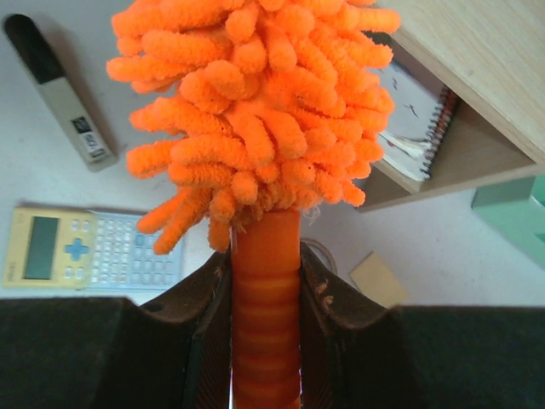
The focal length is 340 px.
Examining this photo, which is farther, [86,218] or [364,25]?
[86,218]

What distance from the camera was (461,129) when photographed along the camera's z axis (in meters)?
0.35

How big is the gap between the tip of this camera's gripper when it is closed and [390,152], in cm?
23.3

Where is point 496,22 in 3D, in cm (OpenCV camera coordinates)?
(15.6, -12.9, 23.3)

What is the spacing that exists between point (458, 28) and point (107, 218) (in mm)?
342

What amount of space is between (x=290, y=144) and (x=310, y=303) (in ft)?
0.14

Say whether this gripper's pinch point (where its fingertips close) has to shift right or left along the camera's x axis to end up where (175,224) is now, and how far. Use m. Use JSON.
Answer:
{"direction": "left", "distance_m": 0.028}

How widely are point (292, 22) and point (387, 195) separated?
0.34 m

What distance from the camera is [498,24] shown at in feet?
0.77

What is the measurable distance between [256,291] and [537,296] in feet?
2.16

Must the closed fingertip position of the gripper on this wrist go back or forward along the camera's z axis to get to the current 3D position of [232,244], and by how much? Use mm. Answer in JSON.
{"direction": "back", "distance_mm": 33}

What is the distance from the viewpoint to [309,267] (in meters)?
0.11

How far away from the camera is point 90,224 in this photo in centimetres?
33.9

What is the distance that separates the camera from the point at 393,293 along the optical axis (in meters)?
0.46

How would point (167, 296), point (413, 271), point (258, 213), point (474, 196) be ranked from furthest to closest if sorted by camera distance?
point (474, 196)
point (413, 271)
point (258, 213)
point (167, 296)

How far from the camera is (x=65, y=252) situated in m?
0.33

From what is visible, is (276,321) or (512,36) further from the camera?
(512,36)

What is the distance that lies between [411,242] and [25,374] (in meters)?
0.52

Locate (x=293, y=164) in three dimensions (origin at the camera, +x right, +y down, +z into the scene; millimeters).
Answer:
(6, -13, 100)

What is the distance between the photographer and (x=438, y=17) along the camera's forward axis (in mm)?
214

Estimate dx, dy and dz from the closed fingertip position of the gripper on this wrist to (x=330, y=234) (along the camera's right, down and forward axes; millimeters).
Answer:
(80, 18, 298)

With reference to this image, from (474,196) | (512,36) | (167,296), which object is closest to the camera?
(167,296)

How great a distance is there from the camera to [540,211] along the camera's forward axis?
46.6 cm

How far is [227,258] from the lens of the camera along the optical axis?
117 mm

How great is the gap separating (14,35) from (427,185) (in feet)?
1.36

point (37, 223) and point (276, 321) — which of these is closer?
point (276, 321)

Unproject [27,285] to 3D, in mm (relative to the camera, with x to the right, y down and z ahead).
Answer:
(-230, 73, 316)
